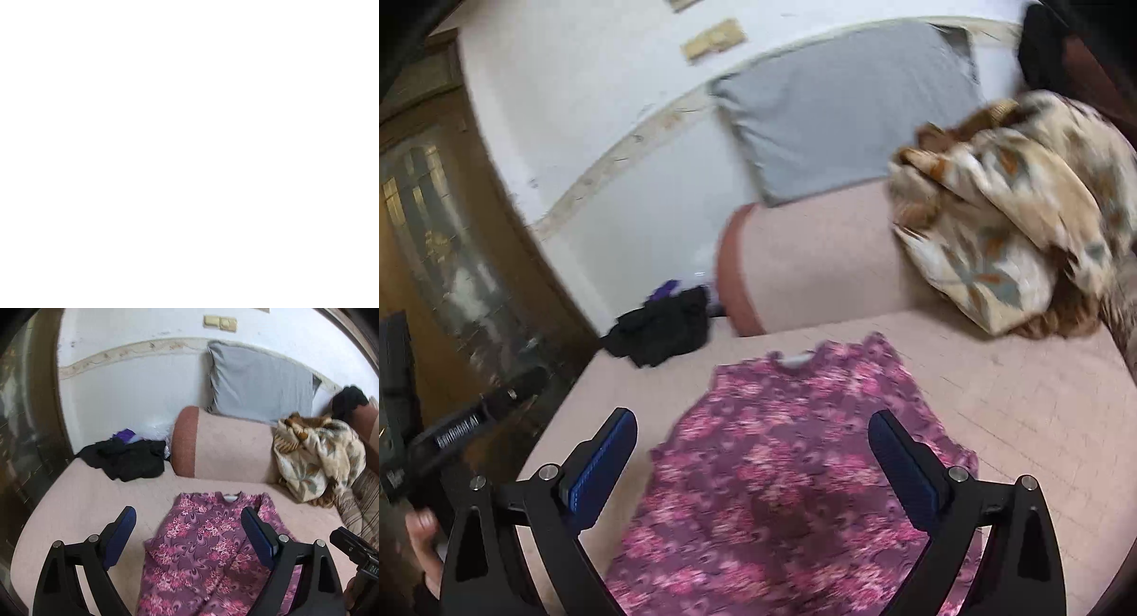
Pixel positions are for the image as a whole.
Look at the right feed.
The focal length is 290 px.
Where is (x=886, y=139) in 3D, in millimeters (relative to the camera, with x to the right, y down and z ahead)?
(287, -396, 477)

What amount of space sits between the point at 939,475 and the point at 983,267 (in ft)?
1.35

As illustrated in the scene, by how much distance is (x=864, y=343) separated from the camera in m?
0.44

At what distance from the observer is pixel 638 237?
3.079ft

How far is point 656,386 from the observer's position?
0.63 m

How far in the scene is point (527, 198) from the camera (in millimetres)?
863

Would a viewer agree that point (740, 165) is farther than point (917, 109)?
Yes

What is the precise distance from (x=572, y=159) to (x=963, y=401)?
1.28 m

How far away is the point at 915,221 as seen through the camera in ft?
1.38

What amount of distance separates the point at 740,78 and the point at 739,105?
0.276 feet

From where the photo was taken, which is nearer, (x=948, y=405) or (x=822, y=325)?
(x=948, y=405)

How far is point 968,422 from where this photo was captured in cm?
27.9

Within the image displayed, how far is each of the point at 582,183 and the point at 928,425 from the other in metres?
1.20

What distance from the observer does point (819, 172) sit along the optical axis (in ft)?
1.85

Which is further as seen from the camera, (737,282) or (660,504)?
(737,282)

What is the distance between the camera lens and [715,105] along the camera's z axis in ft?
2.02

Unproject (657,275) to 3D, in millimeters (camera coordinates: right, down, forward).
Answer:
(-350, -177, 1019)
